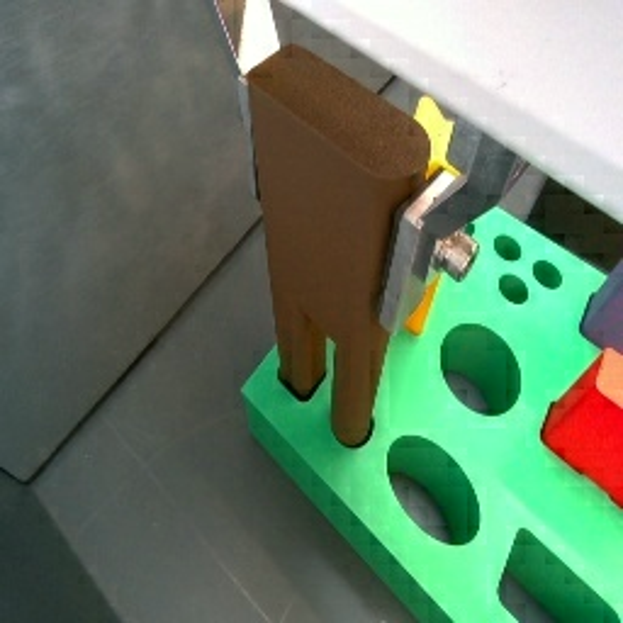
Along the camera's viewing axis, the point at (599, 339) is 26 centimetres out.
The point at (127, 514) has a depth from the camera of 26 centimetres.
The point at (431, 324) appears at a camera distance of 27 centimetres.
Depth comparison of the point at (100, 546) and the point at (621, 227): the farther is the point at (621, 227).
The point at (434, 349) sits 26 centimetres from the camera.
